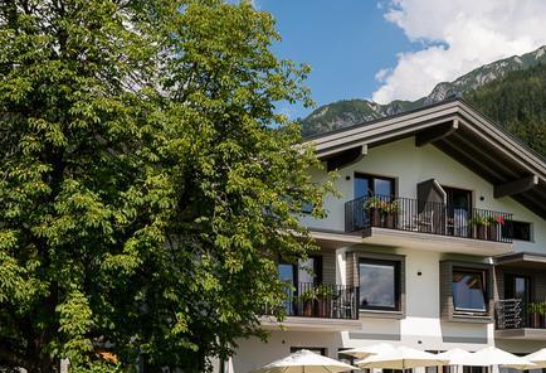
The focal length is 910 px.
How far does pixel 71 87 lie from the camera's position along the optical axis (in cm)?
1686

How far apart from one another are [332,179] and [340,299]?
3.52 meters

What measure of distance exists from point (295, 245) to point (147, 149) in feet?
13.8

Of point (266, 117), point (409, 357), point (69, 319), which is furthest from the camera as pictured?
point (409, 357)

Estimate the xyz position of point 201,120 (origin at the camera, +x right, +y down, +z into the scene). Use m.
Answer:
(-1.37, -1.27, 17.69)

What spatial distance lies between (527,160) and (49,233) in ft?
61.8

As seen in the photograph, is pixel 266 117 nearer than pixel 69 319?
No

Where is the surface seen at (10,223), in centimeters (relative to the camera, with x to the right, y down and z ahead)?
(-481, 69, 1676)

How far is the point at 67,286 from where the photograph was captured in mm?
16421

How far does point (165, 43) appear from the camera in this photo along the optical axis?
18.5 metres

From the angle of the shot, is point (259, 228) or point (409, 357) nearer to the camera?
point (259, 228)

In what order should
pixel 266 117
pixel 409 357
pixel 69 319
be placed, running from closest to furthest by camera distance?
pixel 69 319 < pixel 266 117 < pixel 409 357

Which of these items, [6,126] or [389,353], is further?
[389,353]

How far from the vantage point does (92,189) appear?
55.3 ft

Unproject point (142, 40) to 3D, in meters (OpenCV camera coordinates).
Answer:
(-2.54, -2.83, 17.96)

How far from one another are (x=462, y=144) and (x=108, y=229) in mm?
17241

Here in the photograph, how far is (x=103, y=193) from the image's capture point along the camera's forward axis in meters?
16.7

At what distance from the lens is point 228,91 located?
18.3m

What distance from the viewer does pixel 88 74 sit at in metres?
17.6

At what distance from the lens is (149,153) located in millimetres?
17461

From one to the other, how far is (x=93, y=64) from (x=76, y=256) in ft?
12.1

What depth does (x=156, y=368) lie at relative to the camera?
19.0 meters

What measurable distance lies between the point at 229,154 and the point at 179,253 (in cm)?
219
